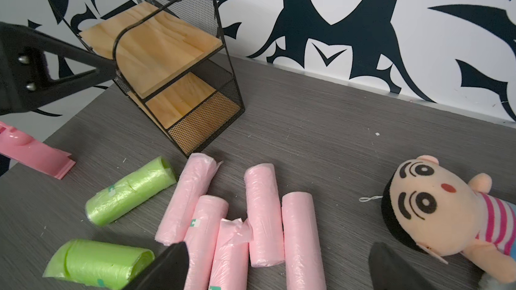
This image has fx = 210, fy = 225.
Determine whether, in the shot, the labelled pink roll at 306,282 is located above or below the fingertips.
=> Below
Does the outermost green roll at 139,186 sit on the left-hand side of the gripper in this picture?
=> Yep
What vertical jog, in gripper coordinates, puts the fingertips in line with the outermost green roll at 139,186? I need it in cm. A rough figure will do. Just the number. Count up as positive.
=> -15
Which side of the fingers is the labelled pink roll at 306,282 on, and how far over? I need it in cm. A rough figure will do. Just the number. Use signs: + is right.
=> 3
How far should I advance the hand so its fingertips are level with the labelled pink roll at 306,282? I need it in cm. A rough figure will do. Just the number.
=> 9
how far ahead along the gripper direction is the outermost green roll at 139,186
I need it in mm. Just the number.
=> 220
